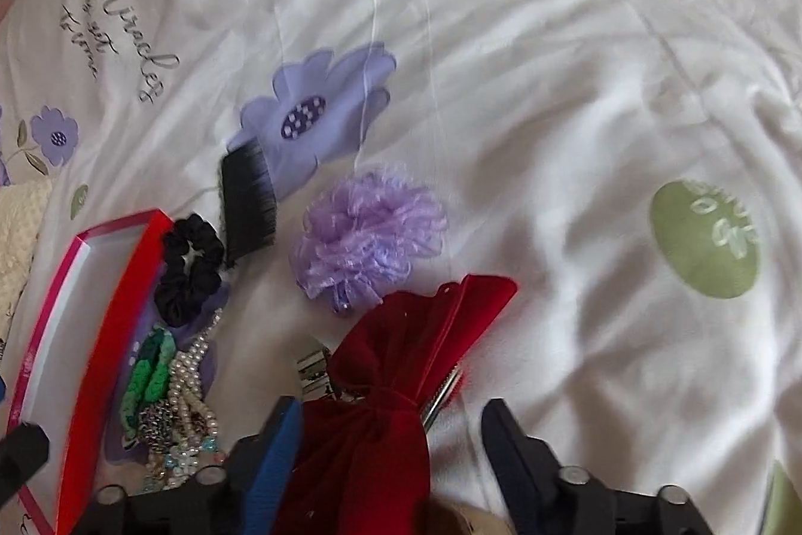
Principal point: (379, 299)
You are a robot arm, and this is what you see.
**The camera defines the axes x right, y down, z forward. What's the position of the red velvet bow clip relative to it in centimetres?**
(-0.2, 3.8, 10.3)

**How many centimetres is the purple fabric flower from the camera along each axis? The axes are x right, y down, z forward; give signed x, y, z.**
(-0.8, -2.9, 15.4)

